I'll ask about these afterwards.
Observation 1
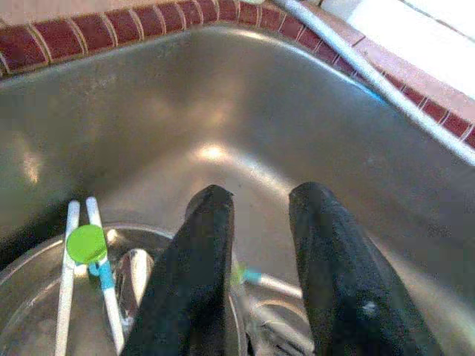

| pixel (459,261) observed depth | 25.5 cm |
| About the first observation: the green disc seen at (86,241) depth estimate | 19.8 cm |
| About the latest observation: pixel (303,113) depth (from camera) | 25.8 cm |
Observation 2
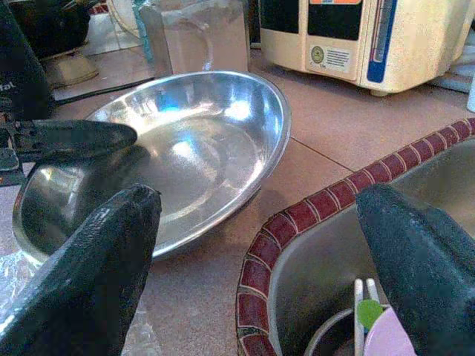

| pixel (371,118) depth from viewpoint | 29.6 cm |
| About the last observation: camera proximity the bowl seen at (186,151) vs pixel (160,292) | Pixel (160,292) |
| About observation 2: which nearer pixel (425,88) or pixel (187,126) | Pixel (187,126) |
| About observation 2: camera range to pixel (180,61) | 35.7 cm |
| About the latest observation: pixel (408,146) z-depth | 25.0 cm |
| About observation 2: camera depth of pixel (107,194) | 21.5 cm |
